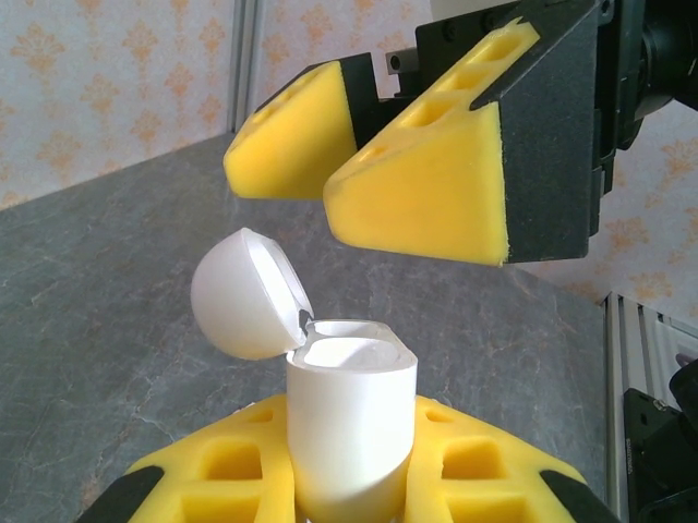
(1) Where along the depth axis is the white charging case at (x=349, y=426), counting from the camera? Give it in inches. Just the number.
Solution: 2.4
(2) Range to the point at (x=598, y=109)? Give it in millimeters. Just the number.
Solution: 112
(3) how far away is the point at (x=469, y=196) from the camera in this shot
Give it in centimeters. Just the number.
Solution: 8.7
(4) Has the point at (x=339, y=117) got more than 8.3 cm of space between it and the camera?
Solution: Yep
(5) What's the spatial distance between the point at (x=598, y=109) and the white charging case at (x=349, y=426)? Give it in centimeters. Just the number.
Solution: 10.5
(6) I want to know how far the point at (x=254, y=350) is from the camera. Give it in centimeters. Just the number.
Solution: 6.5
